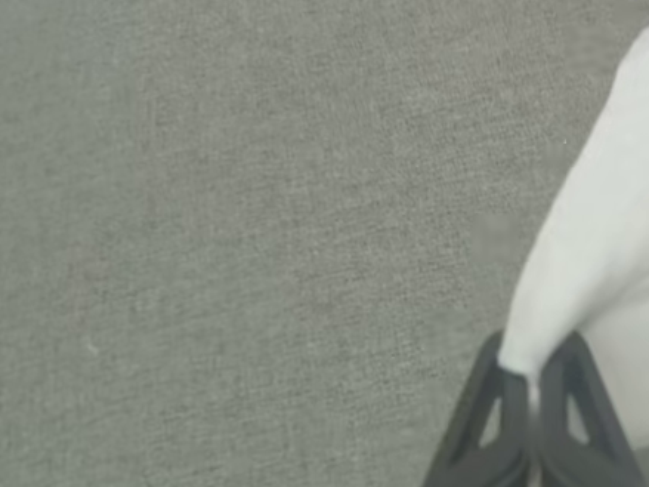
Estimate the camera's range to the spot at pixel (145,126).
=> 0.278 m
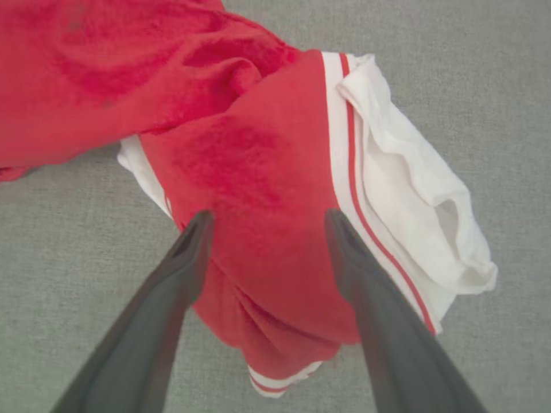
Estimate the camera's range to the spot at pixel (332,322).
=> 0.129 m
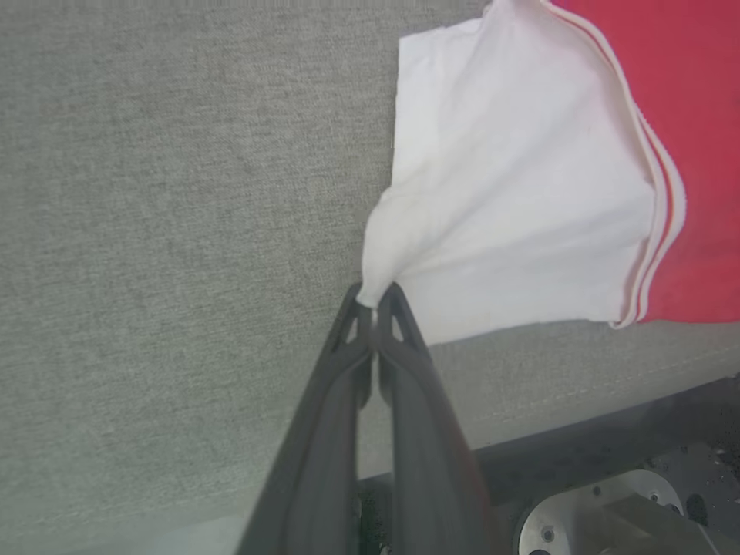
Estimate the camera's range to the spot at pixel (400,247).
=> 0.130 m
